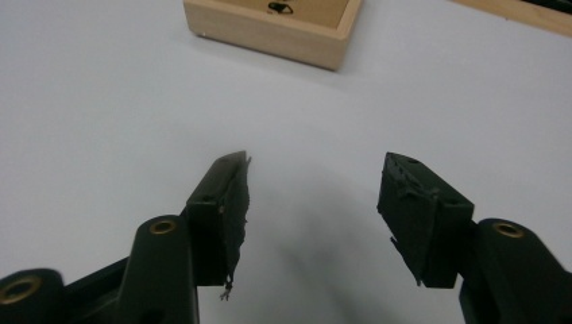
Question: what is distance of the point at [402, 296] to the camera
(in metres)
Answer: approximately 0.133 metres

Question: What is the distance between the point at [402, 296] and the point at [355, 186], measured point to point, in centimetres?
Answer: approximately 5.8 centimetres

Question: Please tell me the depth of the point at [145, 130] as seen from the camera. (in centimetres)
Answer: approximately 17.8 centimetres

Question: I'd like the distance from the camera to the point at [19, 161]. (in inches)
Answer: approximately 6.3 inches

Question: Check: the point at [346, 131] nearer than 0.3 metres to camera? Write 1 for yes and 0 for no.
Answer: 1

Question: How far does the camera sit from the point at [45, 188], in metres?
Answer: approximately 0.153 metres

